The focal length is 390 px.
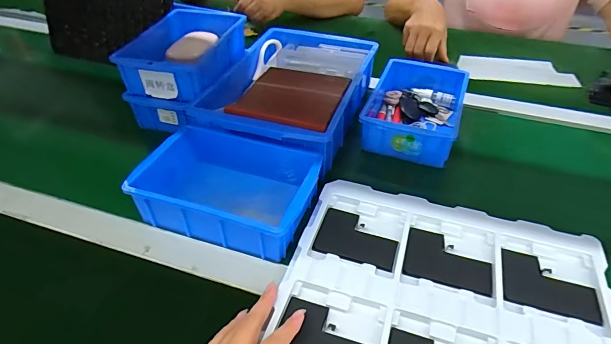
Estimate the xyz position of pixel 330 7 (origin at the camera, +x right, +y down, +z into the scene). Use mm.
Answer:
(66, -427, 1008)

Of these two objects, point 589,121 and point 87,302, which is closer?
point 87,302

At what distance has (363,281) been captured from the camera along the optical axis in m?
0.40

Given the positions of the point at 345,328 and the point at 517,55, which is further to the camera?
the point at 517,55

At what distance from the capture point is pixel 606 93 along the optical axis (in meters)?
0.67

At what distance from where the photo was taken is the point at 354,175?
2.053ft

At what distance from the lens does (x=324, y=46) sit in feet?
2.30

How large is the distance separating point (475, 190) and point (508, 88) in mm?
230

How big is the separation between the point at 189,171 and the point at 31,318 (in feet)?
0.76

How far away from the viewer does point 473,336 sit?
1.182 feet

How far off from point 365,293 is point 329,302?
0.04 meters

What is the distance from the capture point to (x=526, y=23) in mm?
989

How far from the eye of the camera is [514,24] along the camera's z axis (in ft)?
3.29

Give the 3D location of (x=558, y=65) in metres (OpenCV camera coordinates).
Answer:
(0.530, -0.223, 0.797)

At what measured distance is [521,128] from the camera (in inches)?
29.19

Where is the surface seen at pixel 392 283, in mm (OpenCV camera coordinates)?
(89, 113, 398)

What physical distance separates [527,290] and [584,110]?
0.48 metres

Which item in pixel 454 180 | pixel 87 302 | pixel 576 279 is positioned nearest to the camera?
pixel 576 279

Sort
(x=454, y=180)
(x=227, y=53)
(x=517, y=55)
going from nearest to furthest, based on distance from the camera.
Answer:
1. (x=227, y=53)
2. (x=454, y=180)
3. (x=517, y=55)

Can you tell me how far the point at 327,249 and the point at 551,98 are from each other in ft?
1.90

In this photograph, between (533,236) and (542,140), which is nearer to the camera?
(533,236)

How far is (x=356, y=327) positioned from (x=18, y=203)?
1.509ft

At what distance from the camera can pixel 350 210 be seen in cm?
49.0
